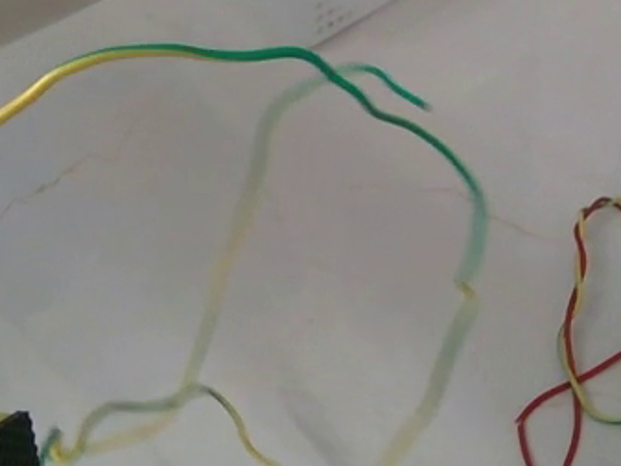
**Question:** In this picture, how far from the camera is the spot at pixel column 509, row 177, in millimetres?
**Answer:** about 469 millimetres

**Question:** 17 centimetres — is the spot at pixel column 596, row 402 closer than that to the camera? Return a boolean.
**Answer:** false

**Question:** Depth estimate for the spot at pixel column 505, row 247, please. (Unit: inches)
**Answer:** about 17.1 inches

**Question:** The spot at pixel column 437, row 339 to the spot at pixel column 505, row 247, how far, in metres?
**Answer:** about 0.075 metres

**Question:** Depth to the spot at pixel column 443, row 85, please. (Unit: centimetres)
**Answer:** about 53.4 centimetres

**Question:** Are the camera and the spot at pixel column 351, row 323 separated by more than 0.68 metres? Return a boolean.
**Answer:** false

